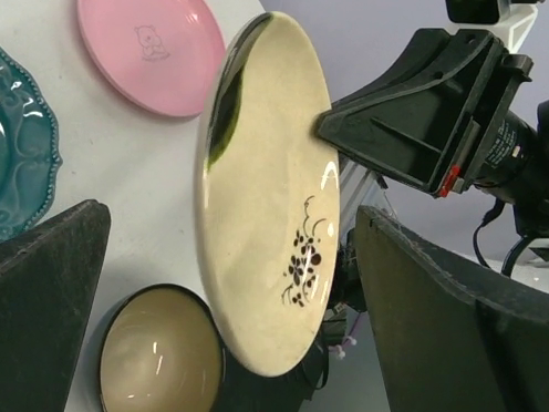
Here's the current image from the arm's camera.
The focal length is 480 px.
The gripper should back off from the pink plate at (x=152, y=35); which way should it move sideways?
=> right
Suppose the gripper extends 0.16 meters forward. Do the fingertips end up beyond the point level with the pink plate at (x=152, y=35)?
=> no
